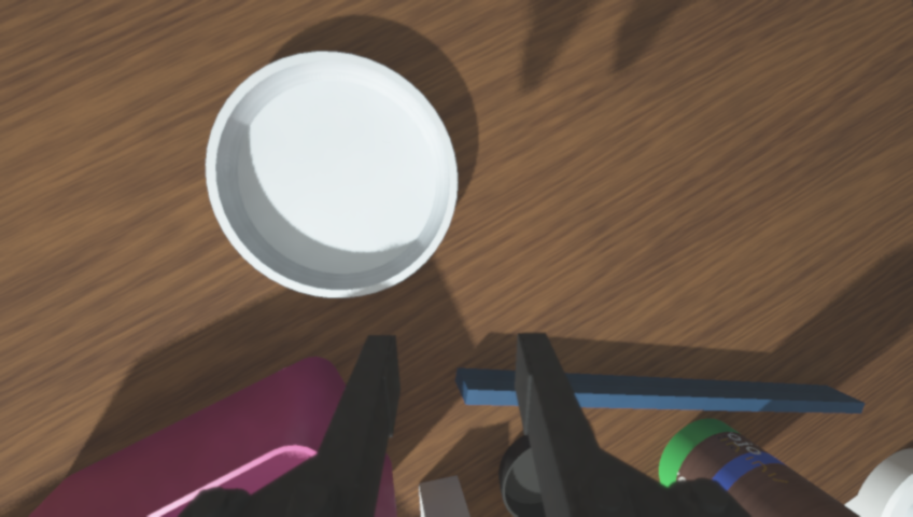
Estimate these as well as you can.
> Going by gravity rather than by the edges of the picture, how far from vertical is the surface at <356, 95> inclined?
Approximately 90 degrees
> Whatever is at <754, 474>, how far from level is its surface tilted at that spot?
Approximately 90 degrees
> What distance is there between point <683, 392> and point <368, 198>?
Approximately 8.5 inches
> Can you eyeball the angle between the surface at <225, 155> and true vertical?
Approximately 12 degrees
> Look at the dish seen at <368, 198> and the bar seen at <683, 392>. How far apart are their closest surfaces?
Approximately 2.6 inches
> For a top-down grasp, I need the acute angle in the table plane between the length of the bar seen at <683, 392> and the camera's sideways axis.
Approximately 10 degrees
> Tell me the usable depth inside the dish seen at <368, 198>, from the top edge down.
Approximately 0.6 inches
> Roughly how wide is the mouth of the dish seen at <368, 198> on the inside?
Approximately 3.8 inches
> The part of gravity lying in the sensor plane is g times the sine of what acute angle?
Approximately 18 degrees
